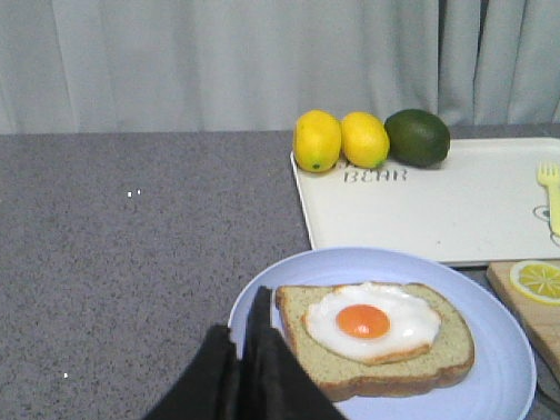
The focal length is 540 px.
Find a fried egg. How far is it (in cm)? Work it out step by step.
Pixel: (373, 325)
Edges: (305, 323), (440, 323)
Size in pixels = 440 - 305 = 135 px
Real size ≈ 10.4 cm
Depth = focal length · real size / size in pixels = 540 · 10.4 / 135 = 41.6 cm
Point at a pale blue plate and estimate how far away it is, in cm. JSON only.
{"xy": [482, 411], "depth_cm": 39.0}
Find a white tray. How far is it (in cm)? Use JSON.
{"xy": [449, 211], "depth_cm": 61.0}
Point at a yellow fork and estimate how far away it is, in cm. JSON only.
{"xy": [558, 199], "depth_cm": 61.2}
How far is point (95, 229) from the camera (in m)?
0.594
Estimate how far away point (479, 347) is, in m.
0.437
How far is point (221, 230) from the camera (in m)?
0.591
